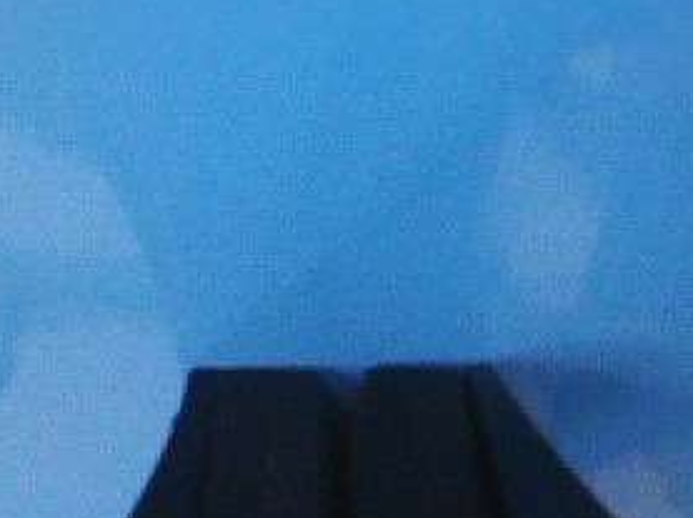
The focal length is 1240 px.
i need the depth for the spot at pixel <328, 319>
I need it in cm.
11.4 cm.
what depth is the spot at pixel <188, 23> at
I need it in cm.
10.5 cm.
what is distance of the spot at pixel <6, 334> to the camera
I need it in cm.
11.7 cm.
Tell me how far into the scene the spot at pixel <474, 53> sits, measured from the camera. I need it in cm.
10.5 cm.
